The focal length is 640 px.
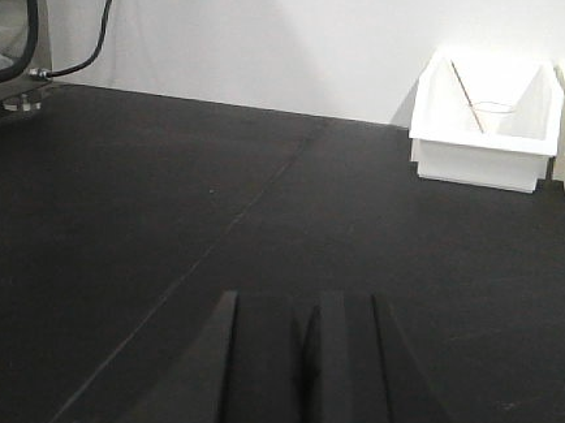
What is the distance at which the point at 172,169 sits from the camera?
72.5cm

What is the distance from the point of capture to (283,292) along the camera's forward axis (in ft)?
1.62

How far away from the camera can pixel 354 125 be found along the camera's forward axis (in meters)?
0.92

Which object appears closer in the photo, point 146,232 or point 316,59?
point 146,232

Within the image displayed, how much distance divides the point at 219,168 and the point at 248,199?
93 mm

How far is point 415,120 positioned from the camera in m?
0.71

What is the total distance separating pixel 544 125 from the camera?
27.16 inches

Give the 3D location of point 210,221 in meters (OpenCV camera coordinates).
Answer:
(-0.067, 0.009, 0.605)

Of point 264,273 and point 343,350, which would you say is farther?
point 264,273

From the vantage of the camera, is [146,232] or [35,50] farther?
[35,50]

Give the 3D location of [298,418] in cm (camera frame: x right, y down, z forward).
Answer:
(0.2, 2.6, 8.4)

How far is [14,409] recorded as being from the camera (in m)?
0.38

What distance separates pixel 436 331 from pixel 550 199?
31.8 centimetres

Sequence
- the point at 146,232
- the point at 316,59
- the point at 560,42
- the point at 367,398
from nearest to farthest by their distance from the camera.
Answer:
1. the point at 367,398
2. the point at 146,232
3. the point at 560,42
4. the point at 316,59

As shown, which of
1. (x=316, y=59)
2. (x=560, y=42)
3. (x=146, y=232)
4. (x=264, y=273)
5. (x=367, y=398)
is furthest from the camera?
(x=316, y=59)

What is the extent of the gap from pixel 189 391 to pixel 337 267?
0.45m

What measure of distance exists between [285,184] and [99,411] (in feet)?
1.22

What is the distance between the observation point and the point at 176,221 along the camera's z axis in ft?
1.98

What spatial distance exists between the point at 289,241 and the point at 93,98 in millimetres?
548

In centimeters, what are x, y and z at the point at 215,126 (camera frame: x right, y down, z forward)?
(-9.2, -11.6, 88.0)

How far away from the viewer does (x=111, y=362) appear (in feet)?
1.35

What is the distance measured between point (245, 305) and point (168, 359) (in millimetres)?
321

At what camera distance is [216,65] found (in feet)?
3.20
